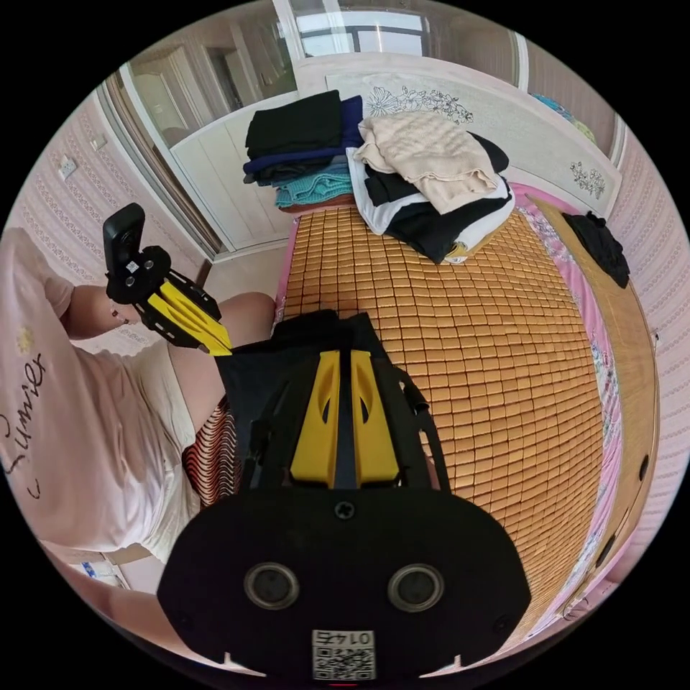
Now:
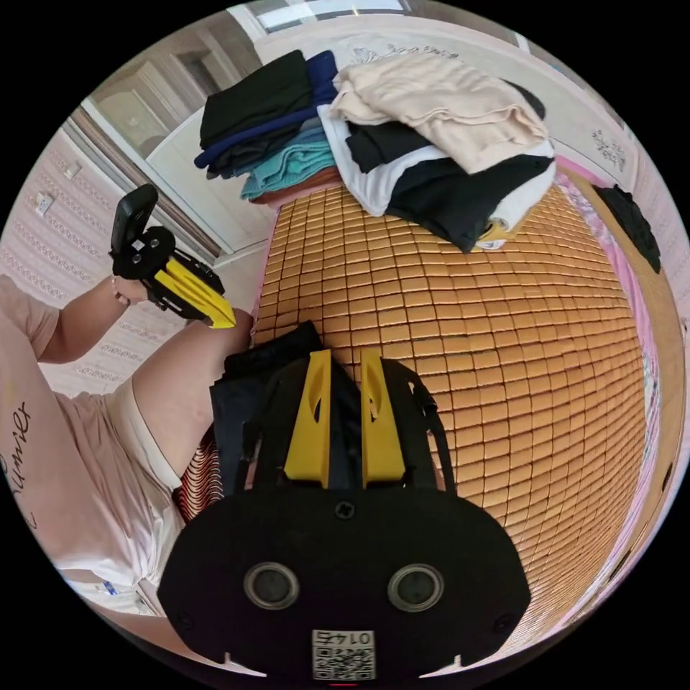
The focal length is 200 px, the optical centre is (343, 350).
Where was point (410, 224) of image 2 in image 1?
[400, 242]
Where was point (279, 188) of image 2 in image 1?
[306, 203]
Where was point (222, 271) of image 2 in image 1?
[223, 268]
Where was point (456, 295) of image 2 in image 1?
[429, 292]
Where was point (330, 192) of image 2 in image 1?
[342, 211]
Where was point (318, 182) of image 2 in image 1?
[336, 203]
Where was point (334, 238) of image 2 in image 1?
[345, 247]
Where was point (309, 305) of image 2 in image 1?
[327, 291]
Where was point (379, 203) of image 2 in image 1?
[381, 226]
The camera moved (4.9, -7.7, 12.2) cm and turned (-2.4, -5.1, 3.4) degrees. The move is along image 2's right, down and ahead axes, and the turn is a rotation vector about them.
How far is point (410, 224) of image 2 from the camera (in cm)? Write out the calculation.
Match in image 1: (400, 242)
Lens distortion: too large to triangulate
Depth ≈ 31.2 cm
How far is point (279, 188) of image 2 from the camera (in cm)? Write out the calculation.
Match in image 1: (306, 203)
Lens distortion: too large to triangulate
Depth ≈ 32.9 cm
